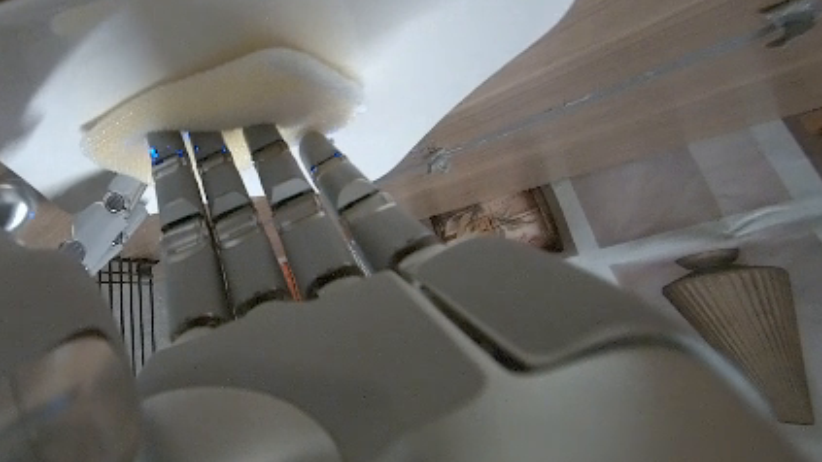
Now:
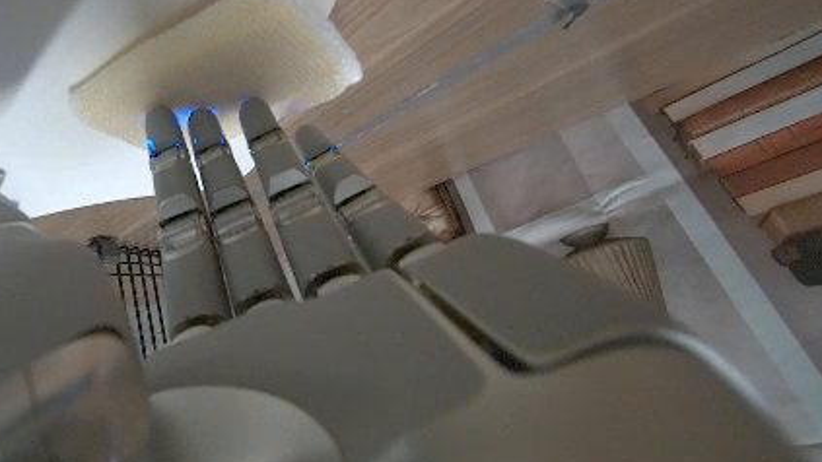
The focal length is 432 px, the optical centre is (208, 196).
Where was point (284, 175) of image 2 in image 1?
on the gripper
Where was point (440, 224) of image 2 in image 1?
[531, 230]
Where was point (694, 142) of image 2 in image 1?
out of view
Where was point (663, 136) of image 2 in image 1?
out of view
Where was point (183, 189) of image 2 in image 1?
on the gripper
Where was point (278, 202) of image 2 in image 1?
on the gripper
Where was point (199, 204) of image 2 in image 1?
on the gripper
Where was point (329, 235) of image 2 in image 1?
on the gripper
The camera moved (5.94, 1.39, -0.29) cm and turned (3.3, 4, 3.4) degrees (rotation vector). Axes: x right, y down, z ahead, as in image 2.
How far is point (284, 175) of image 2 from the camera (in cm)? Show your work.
Same point in image 1: it moves with the camera, so can't triangulate
Depth: about 12.3 cm
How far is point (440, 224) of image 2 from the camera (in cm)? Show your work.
Same point in image 1: (531, 230)
Lens distortion: small
Corrected for the turn = (531, 230) rotated by (-3.3, -4, -3.4) degrees = (490, 235)
Parallax in x = 490 - 440 = 50 px
Pixels from centre = 490 - 208 = 282 px
Depth = (focal length * move right - pixels from centre * move ahead) / parallax = (432 * 5.94 - 282 * (-0.29)) / 50 = (2566.08 - (-81.78)) / 50 = 2647.86 / 50 = 53.0 cm
